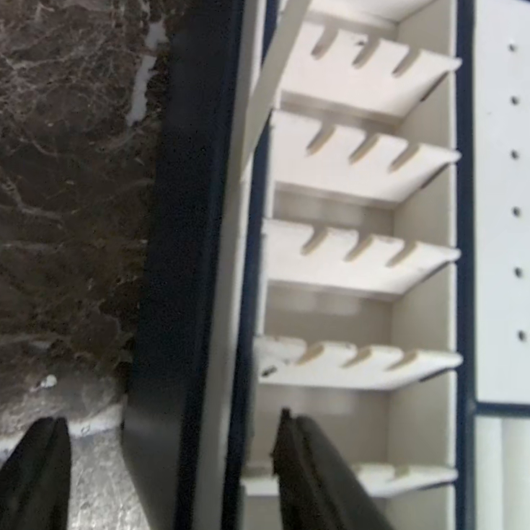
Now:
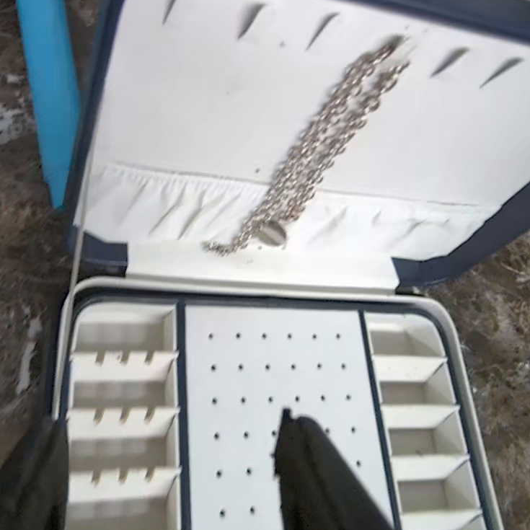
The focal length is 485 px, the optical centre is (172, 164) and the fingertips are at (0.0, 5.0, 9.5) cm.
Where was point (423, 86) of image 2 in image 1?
out of view
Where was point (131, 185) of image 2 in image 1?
out of view
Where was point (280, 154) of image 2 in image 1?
out of view
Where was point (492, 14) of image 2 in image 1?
out of view
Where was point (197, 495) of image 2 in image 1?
[484, 300]
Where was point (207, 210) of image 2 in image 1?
out of view
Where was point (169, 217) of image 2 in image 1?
out of view
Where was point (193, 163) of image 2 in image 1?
out of view
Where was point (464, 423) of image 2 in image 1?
out of view
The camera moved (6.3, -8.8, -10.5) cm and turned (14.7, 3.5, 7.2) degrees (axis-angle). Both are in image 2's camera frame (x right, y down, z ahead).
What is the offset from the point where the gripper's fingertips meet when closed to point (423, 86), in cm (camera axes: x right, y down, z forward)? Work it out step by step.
Match in image 1: out of view, so can't triangulate
Depth by eye ≈ 19.3 cm
Right of the camera ≈ 10.0 cm
Down from the camera ≈ -2.9 cm
From the fingertips = (right, down, depth) - fingertips = (10.0, -2.9, 19.3) - (0.0, 5.0, 9.5) = (10.0, -7.9, 9.8) cm
Between the fingers? no
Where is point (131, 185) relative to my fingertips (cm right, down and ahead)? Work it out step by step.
Match in image 1: out of view, so can't triangulate
Depth by eye ≈ 22.8 cm
Right of the camera = (x - centre x) * depth / focal length = (131 - 172) * 22.8 / 485 = -1.9 cm
Down from the camera = (y - centre y) * depth / focal length = (185 - 164) * 22.8 / 485 = 1.0 cm
From the fingertips = (right, down, depth) - fingertips = (-1.9, 1.0, 22.8) - (0.0, 5.0, 9.5) = (-1.9, -4.0, 13.3) cm
Between the fingers? no
